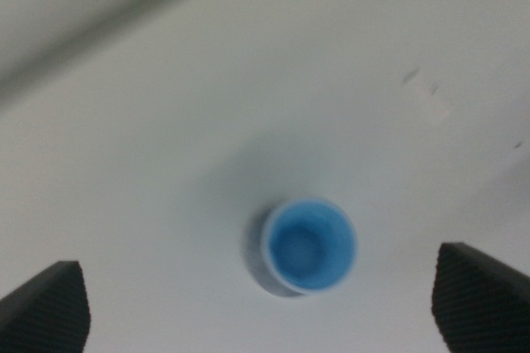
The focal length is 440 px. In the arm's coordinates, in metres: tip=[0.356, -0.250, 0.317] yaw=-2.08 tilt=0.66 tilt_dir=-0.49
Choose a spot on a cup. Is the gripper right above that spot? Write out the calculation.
Cup: pixel (307, 244)
Going straight down, the gripper lands at: (259, 298)
Error right in the image ≈ 0.046 m
Error up in the image ≈ 0.045 m
Image right, in the arm's axes = (cos(yaw), sin(yaw)) = (cos(-2.08), sin(-2.08)) = (-0.487, -0.873)
Image up, in the arm's axes = (-sin(yaw), cos(yaw)) = (0.873, -0.487)
Move = error right × image right + error up × image up = 0.046 × (-0.487, -0.873) + 0.045 × (0.873, -0.487) = (0.017, -0.062) m
New position = tip + move = (0.356, -0.250) + (0.017, -0.062) = (0.373, -0.312) m
Length of the move = √(0.017² + (-0.062)²) = 0.064 m
Lined up (within 0.02 m)? 0.064 ≥ 0.02, so no
